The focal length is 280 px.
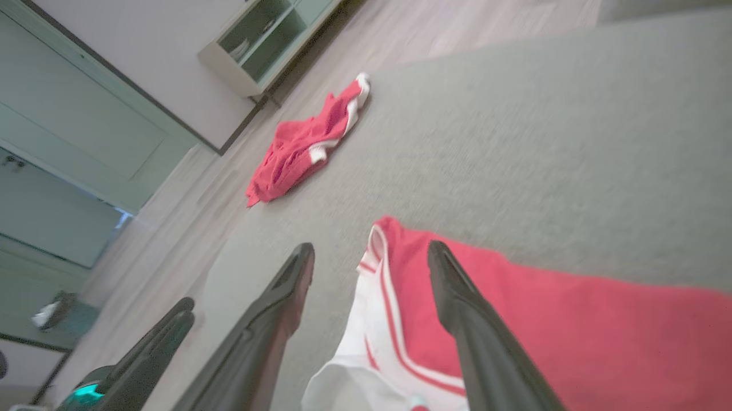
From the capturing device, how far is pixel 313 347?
9.73 inches

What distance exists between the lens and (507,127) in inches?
9.89

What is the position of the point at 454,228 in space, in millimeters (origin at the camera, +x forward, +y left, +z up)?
(221, -69, 0)

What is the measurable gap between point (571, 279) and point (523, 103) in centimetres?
18.7

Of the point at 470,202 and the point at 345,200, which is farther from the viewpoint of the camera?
the point at 345,200

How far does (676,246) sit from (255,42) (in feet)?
7.576

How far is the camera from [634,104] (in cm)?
19.6

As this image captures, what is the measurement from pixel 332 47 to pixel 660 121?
2.549 m

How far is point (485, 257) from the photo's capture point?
0.188 metres

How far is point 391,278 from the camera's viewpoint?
219mm

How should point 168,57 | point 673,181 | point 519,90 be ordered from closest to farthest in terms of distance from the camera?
1. point 673,181
2. point 519,90
3. point 168,57

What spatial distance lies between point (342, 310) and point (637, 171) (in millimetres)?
230

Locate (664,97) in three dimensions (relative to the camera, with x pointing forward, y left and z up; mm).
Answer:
(186, -209, 91)

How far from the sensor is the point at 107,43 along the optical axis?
1.486m

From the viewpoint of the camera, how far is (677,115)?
0.569 ft

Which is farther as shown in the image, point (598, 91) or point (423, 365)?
point (598, 91)

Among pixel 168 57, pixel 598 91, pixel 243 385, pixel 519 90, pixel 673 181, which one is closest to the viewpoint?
pixel 243 385

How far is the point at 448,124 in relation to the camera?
304mm

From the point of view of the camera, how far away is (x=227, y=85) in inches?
76.57

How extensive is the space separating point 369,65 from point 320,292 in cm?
164.3

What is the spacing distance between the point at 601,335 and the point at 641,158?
12.3cm

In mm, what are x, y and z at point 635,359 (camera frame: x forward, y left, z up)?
(112, -112, -55)

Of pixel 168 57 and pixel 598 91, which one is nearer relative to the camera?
pixel 598 91
